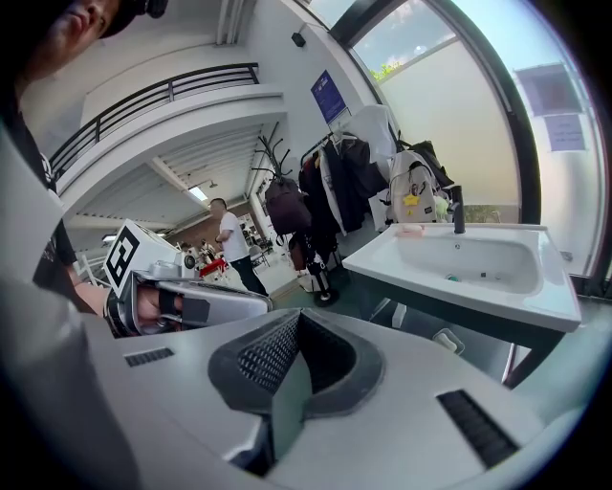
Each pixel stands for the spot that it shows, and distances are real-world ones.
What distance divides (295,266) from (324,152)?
1.03 m

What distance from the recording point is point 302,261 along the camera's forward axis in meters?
1.33

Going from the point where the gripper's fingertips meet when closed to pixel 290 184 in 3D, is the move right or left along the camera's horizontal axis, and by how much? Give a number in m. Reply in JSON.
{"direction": "left", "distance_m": 0.097}

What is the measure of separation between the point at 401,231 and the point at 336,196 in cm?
56.3

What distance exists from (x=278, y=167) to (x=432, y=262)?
4.204 feet

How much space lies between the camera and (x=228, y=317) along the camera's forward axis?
110 mm

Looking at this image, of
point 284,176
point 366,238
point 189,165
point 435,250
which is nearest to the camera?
point 435,250

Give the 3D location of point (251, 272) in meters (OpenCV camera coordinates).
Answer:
(-0.639, 0.396, 1.717)

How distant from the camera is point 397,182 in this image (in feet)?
2.37

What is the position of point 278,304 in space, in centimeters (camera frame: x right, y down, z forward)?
(-34.3, 89.8, 189.8)

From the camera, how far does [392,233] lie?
0.64 meters

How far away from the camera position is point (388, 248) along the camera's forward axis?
1.855 ft

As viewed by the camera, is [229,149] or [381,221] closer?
[381,221]

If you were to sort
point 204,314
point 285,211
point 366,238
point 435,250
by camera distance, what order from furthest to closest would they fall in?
point 366,238 → point 285,211 → point 435,250 → point 204,314

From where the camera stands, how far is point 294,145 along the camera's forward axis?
1.84 meters

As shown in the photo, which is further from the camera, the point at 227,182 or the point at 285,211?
the point at 227,182

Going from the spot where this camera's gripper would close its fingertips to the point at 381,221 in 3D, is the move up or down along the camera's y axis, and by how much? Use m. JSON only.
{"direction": "up", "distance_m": 0.186}

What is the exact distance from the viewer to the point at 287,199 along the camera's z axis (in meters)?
1.04

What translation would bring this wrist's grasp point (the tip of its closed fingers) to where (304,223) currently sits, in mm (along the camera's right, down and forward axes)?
(16, -185, 1003)

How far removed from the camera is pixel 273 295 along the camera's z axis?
2.24 metres

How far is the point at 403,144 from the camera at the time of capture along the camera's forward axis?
2.292 ft

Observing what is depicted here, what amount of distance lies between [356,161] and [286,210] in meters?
0.65

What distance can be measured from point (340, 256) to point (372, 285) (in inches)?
64.82

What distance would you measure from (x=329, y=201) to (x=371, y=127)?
60.8cm

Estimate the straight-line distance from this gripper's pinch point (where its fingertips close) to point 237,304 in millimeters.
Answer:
51

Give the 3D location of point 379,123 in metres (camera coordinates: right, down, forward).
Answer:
(0.476, -0.732, 0.699)

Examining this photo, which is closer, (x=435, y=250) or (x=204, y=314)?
(x=204, y=314)
